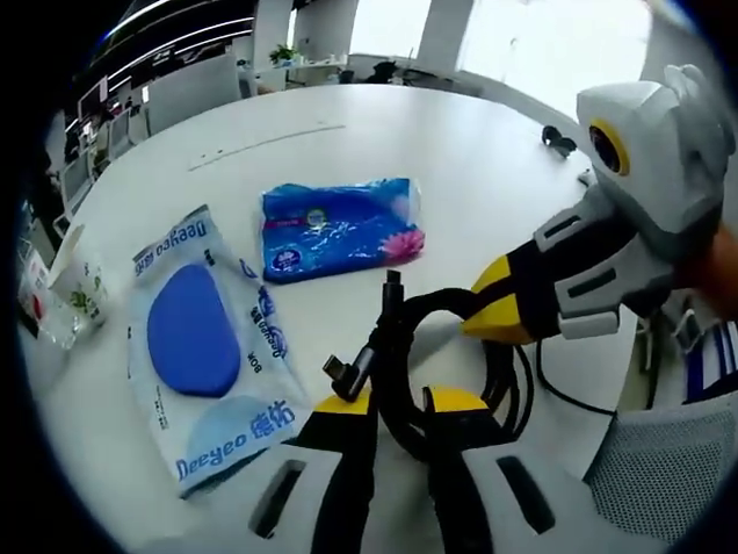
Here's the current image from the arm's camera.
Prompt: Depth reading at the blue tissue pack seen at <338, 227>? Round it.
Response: 20 centimetres.

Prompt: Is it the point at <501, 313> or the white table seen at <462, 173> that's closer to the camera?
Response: The point at <501, 313>.

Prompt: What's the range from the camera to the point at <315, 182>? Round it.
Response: 26 centimetres.

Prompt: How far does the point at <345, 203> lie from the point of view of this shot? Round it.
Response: 20 centimetres.

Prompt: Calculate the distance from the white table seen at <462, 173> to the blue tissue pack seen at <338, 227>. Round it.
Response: 23 centimetres.

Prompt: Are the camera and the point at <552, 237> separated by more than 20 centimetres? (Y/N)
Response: N.

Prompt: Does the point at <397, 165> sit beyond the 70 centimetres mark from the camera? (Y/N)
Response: N.

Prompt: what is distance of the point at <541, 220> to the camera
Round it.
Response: 27 centimetres.

